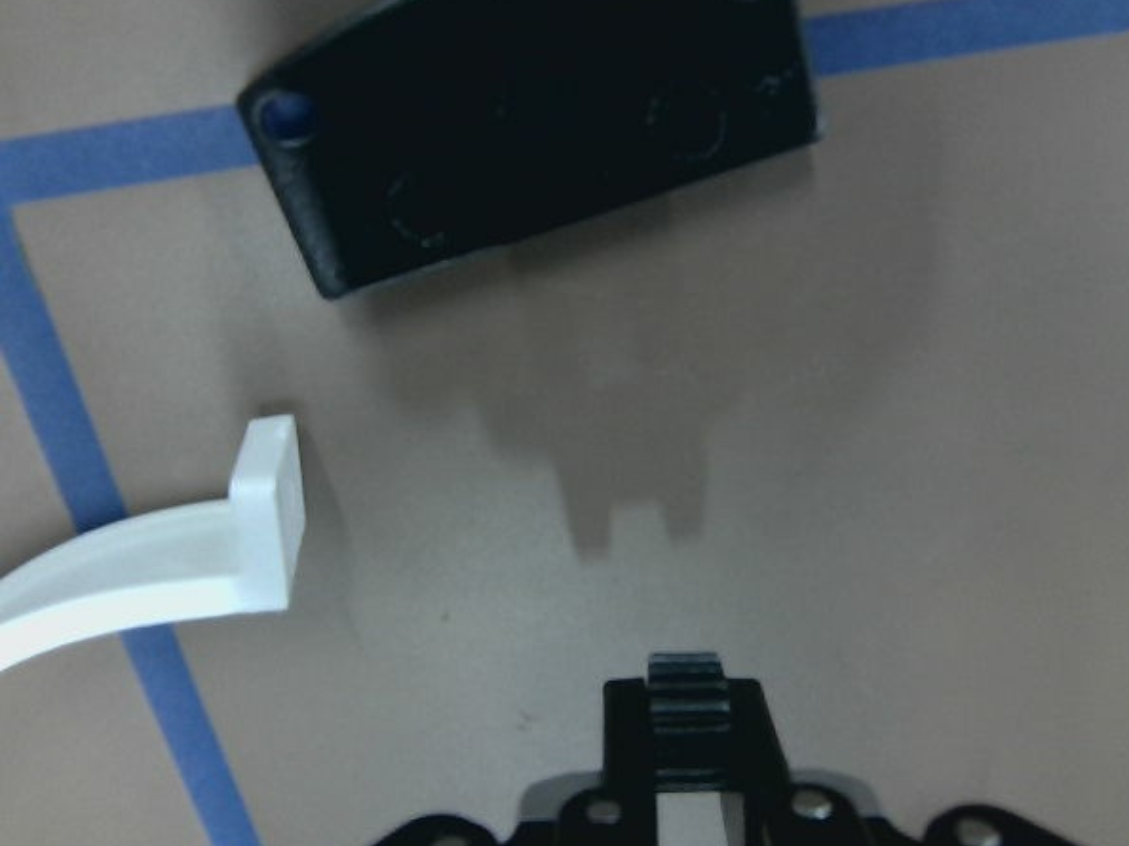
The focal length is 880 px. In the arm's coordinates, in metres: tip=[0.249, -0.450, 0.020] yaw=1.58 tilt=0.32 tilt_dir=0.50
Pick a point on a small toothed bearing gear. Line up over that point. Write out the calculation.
Small toothed bearing gear: pixel (688, 692)
Going straight down, the gripper lands at: (646, 623)
Offset right in the picture ≈ -0.001 m
Offset up in the picture ≈ 0.015 m (measured in the arm's xy plane; from this camera angle, the point appears below the landing spot)
Picture right, in the arm's axes = (cos(yaw), sin(yaw)) = (cos(1.58), sin(1.58)) = (-0.009, 1.000)
Picture up, in the arm's axes = (-sin(yaw), cos(yaw)) = (-1.000, -0.009)
Move = offset right × picture right + offset up × picture up = -0.001 × (-0.009, 1.000) + 0.015 × (-1.000, -0.009) = (-0.015, -0.001) m
New position = tip + move = (0.249, -0.450) + (-0.015, -0.001) = (0.234, -0.451) m
Length of the move = √((-0.015)² + (-0.001)²) = 0.015 m
Lined up before moving (within 0.02 m)? 0.015 < 0.02, so yes
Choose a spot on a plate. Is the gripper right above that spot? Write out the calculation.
Plate: pixel (550, 120)
Going straight down, the gripper lands at: (646, 623)
Offset right in the picture ≈ -0.019 m
Offset up in the picture ≈ 0.105 m
Picture right, in the arm's axes = (cos(yaw), sin(yaw)) = (cos(1.58), sin(1.58)) = (-0.009, 1.000)
Picture up, in the arm's axes = (-sin(yaw), cos(yaw)) = (-1.000, -0.009)
Move = offset right × picture right + offset up × picture up = -0.019 × (-0.009, 1.000) + 0.105 × (-1.000, -0.009) = (-0.105, -0.020) m
New position = tip + move = (0.249, -0.450) + (-0.105, -0.020) = (0.144, -0.470) m
Length of the move = √((-0.105)² + (-0.020)²) = 0.107 m
Lined up (within 0.02 m)? 0.107 ≥ 0.02, so no
